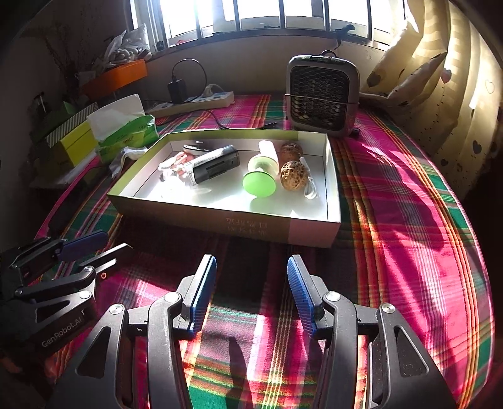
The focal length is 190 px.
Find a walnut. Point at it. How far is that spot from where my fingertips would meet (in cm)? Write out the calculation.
Where the fingertips would meet: pixel (251, 264), depth ≈ 12.9 cm
Walnut: pixel (294, 173), depth ≈ 18.7 cm
Forward = object depth - fingertip depth = 18.7 - 12.9 = 5.8 cm
Right of the fingertips ≈ 4.3 cm
Down from the fingertips ≈ -7.4 cm
Total distance = √(forward² + right² + down²) = √(5.8² + 4.3² + (-7.4)²) = 10.3 cm
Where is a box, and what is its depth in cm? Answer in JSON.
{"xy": [248, 213], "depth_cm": 14.4}
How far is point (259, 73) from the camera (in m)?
0.50
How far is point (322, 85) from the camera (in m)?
0.23
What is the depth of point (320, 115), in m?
0.26
